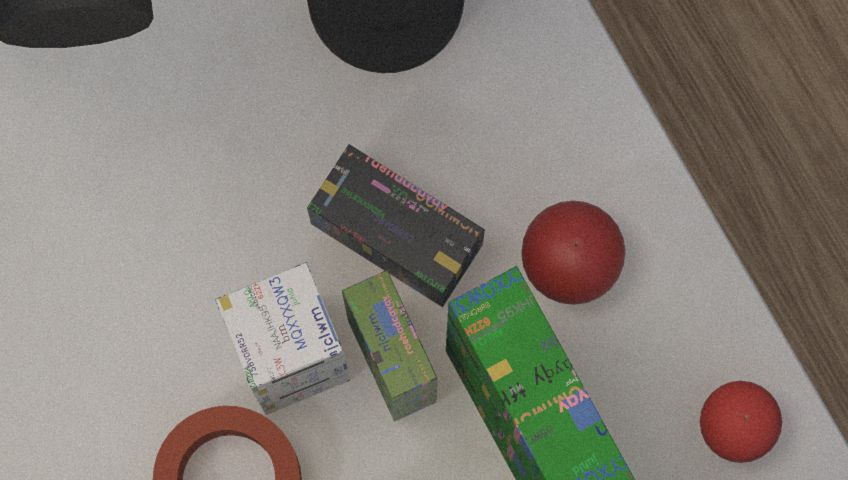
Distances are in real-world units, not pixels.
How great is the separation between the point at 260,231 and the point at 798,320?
0.894 meters

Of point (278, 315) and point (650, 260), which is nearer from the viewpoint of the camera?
point (278, 315)

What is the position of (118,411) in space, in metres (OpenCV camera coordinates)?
(-0.243, 0.137, 2.193)

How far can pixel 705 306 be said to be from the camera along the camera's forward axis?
2.206m

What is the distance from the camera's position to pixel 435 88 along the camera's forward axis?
2.235 meters

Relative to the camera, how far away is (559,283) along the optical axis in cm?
214.5

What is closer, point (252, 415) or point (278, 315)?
point (278, 315)

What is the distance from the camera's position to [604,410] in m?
2.193

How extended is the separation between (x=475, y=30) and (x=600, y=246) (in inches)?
8.83

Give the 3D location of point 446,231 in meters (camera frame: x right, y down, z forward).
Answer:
(0.017, -0.007, 2.137)

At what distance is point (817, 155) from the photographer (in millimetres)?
2959

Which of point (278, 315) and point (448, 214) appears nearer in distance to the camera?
point (278, 315)

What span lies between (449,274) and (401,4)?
0.218 metres

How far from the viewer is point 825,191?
2952 millimetres

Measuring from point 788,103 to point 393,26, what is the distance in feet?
2.890

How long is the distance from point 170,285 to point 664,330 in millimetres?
397

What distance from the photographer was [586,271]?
2.139 meters

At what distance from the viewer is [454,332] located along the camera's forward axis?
201.0 centimetres

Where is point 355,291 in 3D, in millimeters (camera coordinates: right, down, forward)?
(-51, 38, 2032)

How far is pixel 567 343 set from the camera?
2.202m

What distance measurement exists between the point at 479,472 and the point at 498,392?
0.936ft
